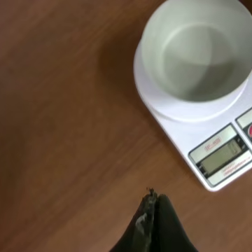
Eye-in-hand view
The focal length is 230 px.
<question>Should the end effector go left or right so it's aligned with the scale seen at (243, 133)?</question>
<answer>right</answer>
<question>How much do the fingers need to go left or right to get in line with the bowl seen at (199, 48), in cm? Count right as positive.</question>
<answer>4.7</answer>
<question>What vertical jog, in the gripper frame, puts the fingertips in line with the bowl seen at (199, 48), in cm? Count up as positive.</question>
<answer>3.6</answer>
<question>How far in the gripper's pointing direction does the scale seen at (243, 133) lie beyond the fingertips, in cm?</question>
<answer>18.1</answer>
<question>What is the forward (approach-axis) distance from the jaw tips to the bowl seen at (199, 48), in cm?</question>
<answer>21.9</answer>
